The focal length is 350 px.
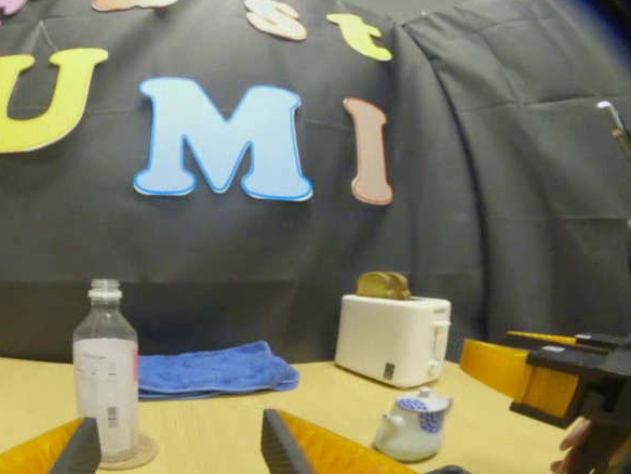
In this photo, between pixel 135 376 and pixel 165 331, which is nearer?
pixel 135 376

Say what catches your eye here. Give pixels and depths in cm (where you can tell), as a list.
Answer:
- clear water bottle (106, 374)
- teapot (412, 422): 31.0 cm
- round coaster (133, 459): 25.6 cm

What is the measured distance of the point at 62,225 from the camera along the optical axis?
1.718 ft

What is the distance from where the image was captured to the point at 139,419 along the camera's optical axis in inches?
14.40

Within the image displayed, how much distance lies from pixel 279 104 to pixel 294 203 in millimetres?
278

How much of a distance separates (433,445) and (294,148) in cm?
69.0

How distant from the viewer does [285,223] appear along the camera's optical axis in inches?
29.38

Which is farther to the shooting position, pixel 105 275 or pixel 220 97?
pixel 220 97

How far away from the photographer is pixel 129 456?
25.4 cm

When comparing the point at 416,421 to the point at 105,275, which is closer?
the point at 416,421

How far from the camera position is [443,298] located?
0.99m

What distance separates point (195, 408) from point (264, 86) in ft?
2.61

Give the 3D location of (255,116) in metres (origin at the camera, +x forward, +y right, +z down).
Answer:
(0.743, -0.115, -0.312)

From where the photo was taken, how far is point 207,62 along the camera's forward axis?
72.9 cm

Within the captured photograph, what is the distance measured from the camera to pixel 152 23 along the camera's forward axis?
69.2cm

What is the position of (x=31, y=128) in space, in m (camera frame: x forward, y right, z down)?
(0.511, -0.555, -0.289)

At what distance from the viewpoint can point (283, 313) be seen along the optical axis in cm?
73.2

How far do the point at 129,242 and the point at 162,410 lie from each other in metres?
0.36
